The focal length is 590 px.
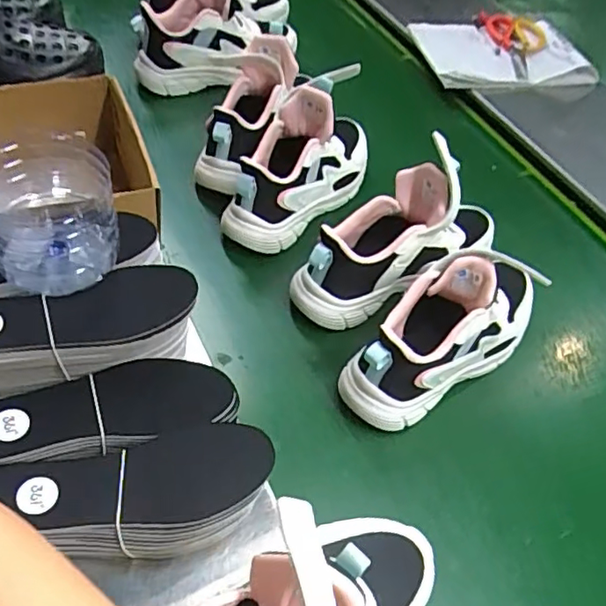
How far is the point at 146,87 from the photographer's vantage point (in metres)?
0.895

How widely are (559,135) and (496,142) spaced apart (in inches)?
3.62

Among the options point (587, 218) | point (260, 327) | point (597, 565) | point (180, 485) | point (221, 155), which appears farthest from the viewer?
point (587, 218)

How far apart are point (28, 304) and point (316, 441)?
28.3cm

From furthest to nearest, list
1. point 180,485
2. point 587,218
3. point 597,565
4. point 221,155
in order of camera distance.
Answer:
point 587,218, point 221,155, point 597,565, point 180,485

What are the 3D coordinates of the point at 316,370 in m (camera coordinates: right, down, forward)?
(0.013, 0.069, 0.602)

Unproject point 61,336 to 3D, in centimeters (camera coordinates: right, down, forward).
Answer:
(-19.0, 2.6, 45.8)

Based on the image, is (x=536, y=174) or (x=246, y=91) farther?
(x=536, y=174)

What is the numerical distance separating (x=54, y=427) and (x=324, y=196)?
1.408ft

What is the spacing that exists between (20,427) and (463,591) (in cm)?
37.9

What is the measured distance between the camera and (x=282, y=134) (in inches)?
27.69

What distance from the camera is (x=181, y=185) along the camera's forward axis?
794 mm

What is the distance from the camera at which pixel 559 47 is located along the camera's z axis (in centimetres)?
107.3

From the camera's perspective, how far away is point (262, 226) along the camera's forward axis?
68.2 centimetres

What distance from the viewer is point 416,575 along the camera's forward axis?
40.5 centimetres

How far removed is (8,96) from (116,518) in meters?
0.494

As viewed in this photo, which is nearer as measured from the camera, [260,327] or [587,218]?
[260,327]

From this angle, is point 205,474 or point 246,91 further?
point 246,91

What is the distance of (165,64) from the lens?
878mm

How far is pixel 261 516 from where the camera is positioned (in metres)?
0.473

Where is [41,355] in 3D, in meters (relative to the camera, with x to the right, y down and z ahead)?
(-0.206, 0.042, 0.457)

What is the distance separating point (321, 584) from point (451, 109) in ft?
2.713

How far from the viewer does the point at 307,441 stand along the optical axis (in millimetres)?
557
